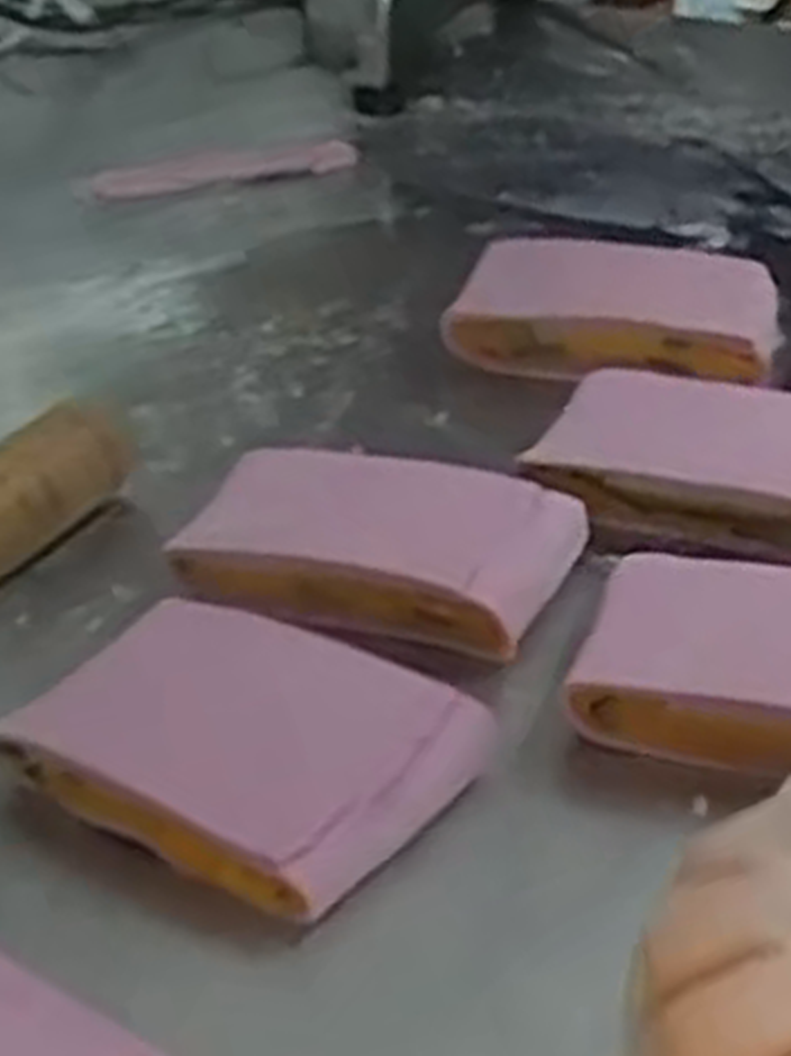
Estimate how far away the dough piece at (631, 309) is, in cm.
59.0
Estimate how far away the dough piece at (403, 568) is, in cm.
46.7
